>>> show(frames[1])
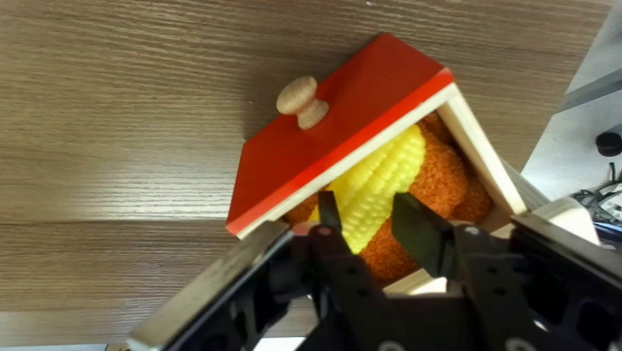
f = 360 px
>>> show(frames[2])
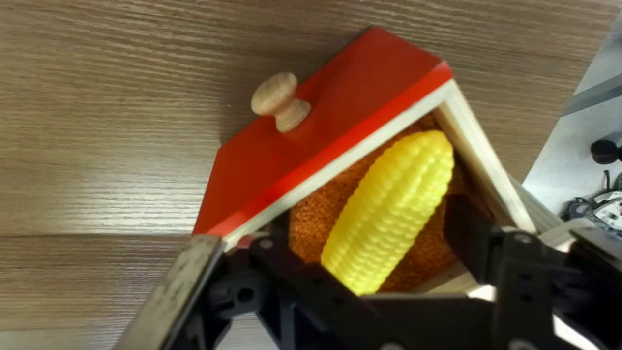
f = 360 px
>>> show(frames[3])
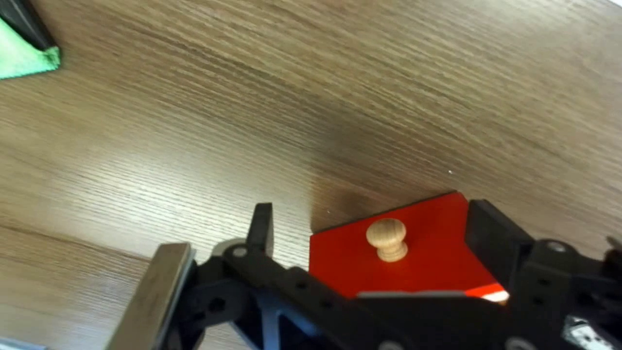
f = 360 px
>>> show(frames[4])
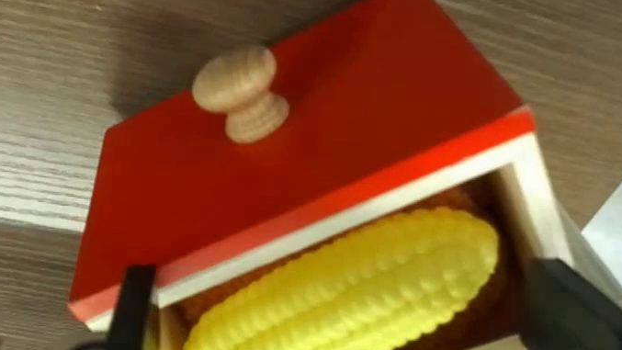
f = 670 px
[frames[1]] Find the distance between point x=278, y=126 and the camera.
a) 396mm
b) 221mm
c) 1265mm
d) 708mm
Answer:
b)
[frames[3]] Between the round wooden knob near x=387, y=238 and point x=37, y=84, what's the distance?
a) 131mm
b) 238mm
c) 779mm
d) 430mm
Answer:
b)
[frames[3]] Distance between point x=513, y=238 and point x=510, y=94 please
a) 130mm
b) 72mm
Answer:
a)
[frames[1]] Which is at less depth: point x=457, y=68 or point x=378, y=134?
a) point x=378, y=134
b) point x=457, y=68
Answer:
a)
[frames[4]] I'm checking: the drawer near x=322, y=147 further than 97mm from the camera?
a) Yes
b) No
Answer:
a)
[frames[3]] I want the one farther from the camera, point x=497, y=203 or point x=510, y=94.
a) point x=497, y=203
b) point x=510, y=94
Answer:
a)
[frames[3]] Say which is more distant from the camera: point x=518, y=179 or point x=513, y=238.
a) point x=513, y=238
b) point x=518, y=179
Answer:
b)
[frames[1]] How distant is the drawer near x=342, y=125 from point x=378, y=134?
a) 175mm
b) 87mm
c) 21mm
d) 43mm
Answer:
c)
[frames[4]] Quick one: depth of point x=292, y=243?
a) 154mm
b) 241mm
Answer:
a)
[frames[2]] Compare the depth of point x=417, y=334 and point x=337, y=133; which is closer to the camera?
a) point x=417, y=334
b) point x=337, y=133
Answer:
a)
